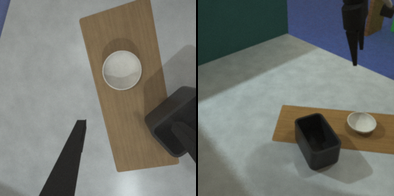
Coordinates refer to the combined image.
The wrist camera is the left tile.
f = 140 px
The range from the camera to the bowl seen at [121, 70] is 399 mm.
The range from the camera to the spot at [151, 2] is 364 mm.
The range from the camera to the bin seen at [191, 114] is 393 mm.
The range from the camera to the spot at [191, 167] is 424 mm.
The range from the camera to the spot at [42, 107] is 462 mm.
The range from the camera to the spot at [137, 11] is 371 mm.
